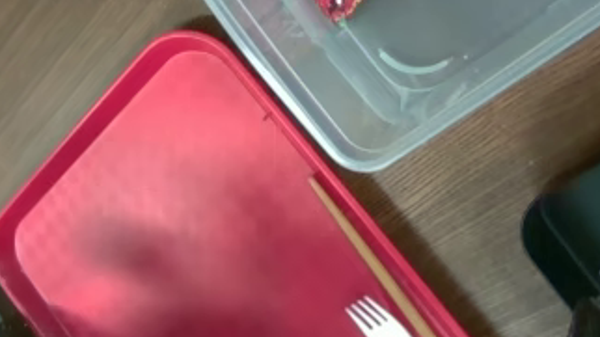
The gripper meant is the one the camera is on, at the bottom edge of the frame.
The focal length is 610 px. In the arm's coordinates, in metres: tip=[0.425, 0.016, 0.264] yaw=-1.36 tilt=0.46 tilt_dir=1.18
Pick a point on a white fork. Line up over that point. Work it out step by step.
White fork: pixel (386, 334)
Going straight down, the gripper lands at: (436, 120)
Error right in the image ≈ -0.036 m
Error up in the image ≈ -0.157 m
Image right, in the arm's axes = (cos(yaw), sin(yaw)) = (cos(-1.36), sin(-1.36)) = (0.209, -0.978)
Image up, in the arm's axes = (-sin(yaw), cos(yaw)) = (0.978, 0.209)
Move = error right × image right + error up × image up = -0.036 × (0.209, -0.978) + (-0.157) × (0.978, 0.209) = (-0.161, 0.002) m
New position = tip + move = (0.425, 0.016) + (-0.161, 0.002) = (0.264, 0.018) m
Length of the move = √((-0.161)² + 0.002²) = 0.161 m
Lined up to begin with (within 0.02 m)? 0.161 ≥ 0.02, so no
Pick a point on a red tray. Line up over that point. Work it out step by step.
Red tray: pixel (183, 272)
Going straight down, the gripper lands at: (436, 120)
Error right in the image ≈ -0.187 m
Error up in the image ≈ -0.147 m
Image right, in the arm's axes = (cos(yaw), sin(yaw)) = (cos(-1.36), sin(-1.36)) = (0.209, -0.978)
Image up, in the arm's axes = (-sin(yaw), cos(yaw)) = (0.978, 0.209)
Move = error right × image right + error up × image up = -0.187 × (0.209, -0.978) + (-0.147) × (0.978, 0.209) = (-0.183, 0.152) m
New position = tip + move = (0.425, 0.016) + (-0.183, 0.152) = (0.242, 0.168) m
Length of the move = √((-0.183)² + 0.152²) = 0.238 m
Lined up to begin with (within 0.02 m)? 0.238 ≥ 0.02, so no
